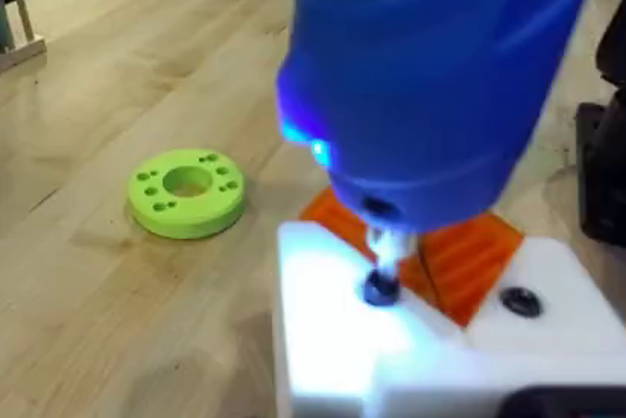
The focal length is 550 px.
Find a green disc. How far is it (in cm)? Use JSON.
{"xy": [187, 184], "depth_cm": 43.4}
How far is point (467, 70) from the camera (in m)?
0.09
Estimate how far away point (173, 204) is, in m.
0.40
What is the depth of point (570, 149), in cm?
49.4
